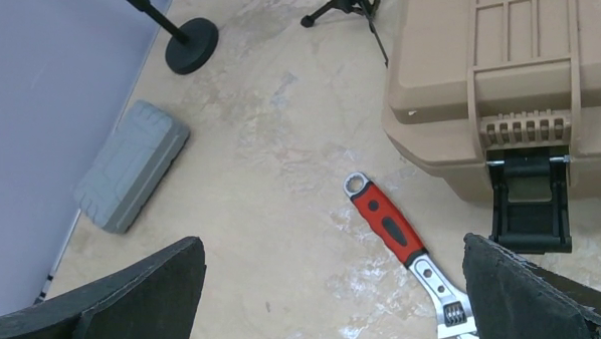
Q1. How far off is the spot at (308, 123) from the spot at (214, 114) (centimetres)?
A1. 17.8

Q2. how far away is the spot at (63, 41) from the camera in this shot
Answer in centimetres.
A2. 79.8

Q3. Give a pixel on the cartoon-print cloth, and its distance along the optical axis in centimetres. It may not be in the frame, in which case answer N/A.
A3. N/A

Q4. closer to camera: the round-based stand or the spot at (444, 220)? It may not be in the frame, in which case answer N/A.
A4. spot at (444, 220)

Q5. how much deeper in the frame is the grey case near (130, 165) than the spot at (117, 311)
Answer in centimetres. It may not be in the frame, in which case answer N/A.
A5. 59.4

